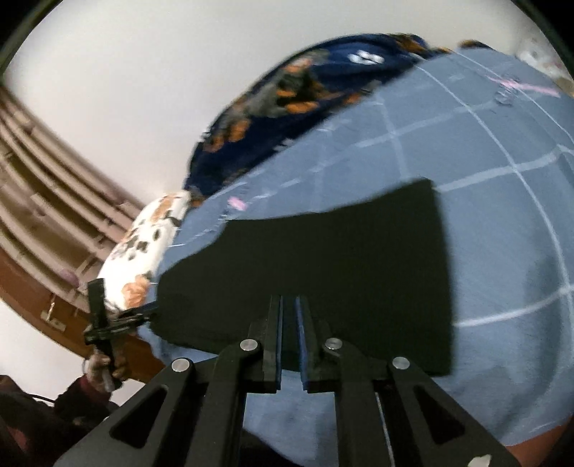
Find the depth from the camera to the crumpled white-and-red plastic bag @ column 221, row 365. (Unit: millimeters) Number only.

crumpled white-and-red plastic bag not visible

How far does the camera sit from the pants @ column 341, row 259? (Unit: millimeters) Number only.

201

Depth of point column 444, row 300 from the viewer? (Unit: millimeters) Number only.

123

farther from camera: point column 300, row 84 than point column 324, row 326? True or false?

true

